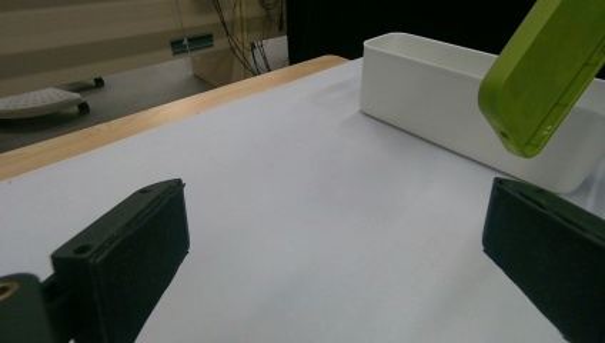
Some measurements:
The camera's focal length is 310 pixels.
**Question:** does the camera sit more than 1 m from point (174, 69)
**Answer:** yes

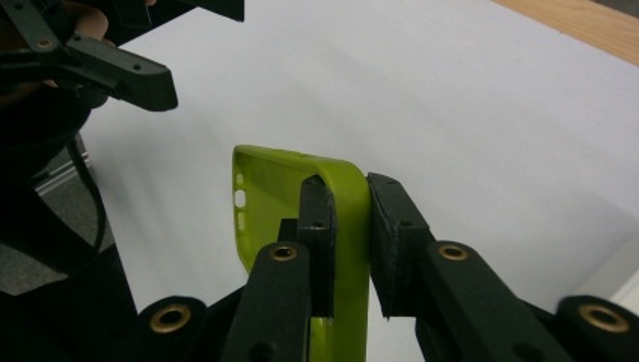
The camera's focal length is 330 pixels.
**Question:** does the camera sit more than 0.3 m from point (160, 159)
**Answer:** yes

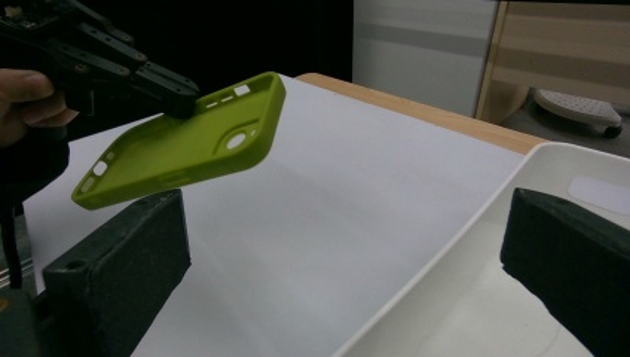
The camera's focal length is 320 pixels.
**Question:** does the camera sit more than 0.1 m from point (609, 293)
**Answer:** no

